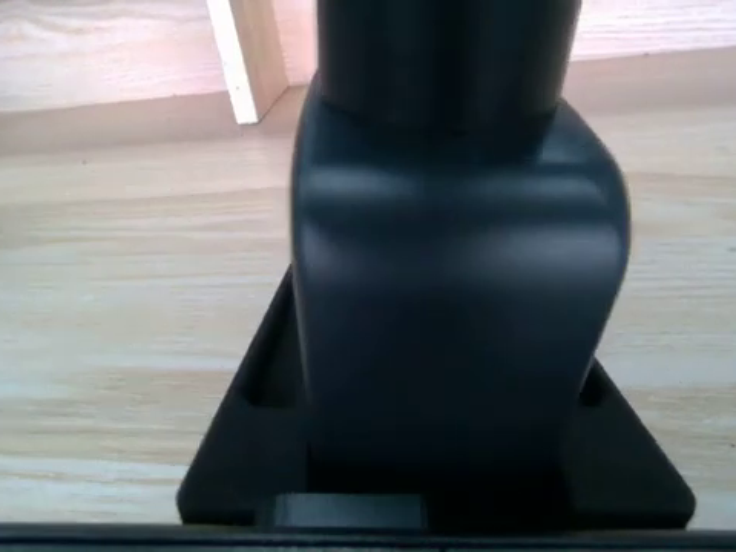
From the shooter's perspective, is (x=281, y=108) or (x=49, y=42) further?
(x=49, y=42)

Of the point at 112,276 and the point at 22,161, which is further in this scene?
the point at 22,161

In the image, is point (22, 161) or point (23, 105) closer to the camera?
point (22, 161)

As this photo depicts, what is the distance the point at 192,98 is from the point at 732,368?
451 mm

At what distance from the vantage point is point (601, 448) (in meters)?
0.073

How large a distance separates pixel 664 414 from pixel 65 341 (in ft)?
0.707

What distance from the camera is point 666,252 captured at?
0.196 metres

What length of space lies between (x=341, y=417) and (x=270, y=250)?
0.570ft

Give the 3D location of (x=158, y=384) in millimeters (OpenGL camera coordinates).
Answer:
(-73, -38, -177)

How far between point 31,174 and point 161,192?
137 millimetres

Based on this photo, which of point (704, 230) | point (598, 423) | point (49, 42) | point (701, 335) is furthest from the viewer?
point (49, 42)

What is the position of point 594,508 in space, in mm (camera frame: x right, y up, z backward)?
(30, -30, -65)

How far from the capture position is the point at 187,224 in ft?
0.868

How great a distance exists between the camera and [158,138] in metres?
0.384

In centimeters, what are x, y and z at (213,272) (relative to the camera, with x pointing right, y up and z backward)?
(-6.9, 0.2, -22.6)

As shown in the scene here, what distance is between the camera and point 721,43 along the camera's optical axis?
40.6 centimetres

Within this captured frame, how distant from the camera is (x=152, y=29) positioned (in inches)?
17.64

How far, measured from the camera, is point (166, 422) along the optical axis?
6.41 inches

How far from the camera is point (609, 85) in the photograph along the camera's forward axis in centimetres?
34.3

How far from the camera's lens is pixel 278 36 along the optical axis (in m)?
0.444

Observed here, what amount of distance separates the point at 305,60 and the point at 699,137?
1.044 feet

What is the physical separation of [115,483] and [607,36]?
0.470 metres

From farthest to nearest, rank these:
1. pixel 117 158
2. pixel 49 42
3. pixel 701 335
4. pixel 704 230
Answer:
1. pixel 49 42
2. pixel 117 158
3. pixel 704 230
4. pixel 701 335
